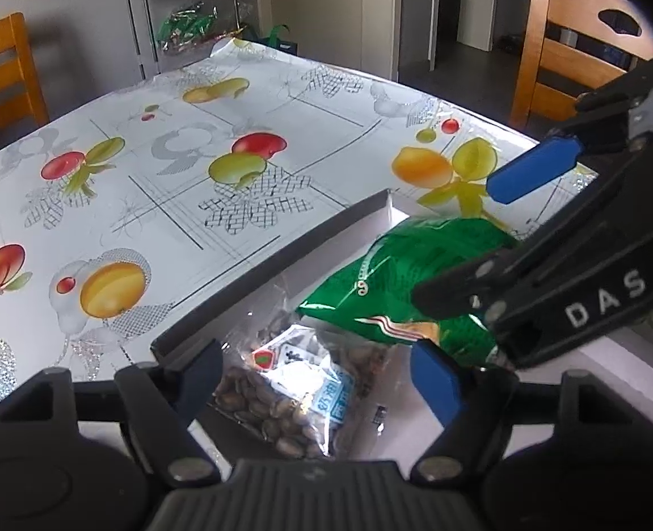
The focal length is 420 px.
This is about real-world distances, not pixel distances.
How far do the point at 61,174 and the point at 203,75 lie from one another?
10.50 inches

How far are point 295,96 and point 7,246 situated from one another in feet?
1.19

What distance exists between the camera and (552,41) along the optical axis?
751mm

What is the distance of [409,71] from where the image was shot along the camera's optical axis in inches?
94.16

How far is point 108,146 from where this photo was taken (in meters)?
0.42

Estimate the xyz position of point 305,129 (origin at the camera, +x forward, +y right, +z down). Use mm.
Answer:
(429, -22, -143)

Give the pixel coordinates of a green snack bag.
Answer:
[413, 275]

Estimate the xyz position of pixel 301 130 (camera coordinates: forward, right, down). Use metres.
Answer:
(0.427, -0.026, -0.142)

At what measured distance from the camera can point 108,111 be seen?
1.605 feet

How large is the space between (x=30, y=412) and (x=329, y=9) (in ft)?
7.49

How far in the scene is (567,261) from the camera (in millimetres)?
92

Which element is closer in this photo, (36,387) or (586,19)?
(36,387)

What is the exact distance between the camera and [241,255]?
0.997ft

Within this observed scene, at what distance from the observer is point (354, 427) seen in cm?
19.7

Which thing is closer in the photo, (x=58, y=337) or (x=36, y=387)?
(x=36, y=387)

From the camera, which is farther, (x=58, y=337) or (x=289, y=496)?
(x=58, y=337)

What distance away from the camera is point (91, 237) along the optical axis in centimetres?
32.0
